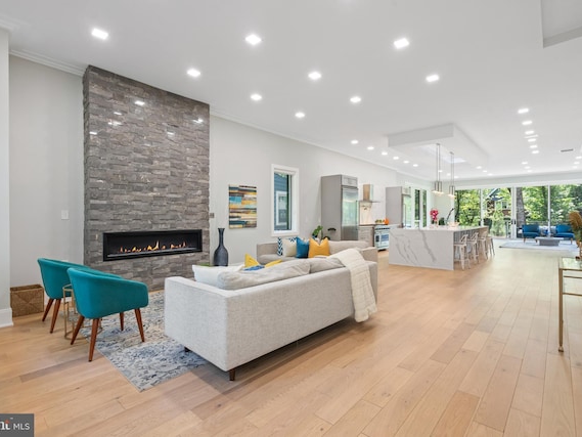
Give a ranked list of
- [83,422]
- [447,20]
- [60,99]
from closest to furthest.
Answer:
[83,422]
[447,20]
[60,99]

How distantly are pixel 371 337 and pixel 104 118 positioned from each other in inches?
183

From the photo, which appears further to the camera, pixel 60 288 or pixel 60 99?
pixel 60 99

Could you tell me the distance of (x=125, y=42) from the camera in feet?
12.1

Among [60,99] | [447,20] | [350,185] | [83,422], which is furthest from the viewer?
[350,185]

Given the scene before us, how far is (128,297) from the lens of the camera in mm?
2819

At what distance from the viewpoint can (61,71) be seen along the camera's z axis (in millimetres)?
4299

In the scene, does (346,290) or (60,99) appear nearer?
(346,290)

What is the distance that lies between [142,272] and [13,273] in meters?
1.54

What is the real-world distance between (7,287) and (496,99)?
772 centimetres

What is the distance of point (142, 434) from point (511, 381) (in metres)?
2.55

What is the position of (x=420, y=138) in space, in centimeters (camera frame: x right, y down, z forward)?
(316, -194, 729)

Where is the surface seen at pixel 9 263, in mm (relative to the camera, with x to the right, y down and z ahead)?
(-3375, 541, 3585)

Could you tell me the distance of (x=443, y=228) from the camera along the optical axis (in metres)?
7.57

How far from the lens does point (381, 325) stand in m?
3.36

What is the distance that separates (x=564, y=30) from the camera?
11.4 ft

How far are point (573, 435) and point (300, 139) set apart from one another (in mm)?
7478

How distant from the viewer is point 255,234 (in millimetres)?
6908

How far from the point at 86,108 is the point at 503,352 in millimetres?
5888

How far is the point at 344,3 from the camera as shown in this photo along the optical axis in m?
2.96

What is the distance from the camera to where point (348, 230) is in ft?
29.0

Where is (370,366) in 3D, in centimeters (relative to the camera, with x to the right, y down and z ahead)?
(65, 121, 245)
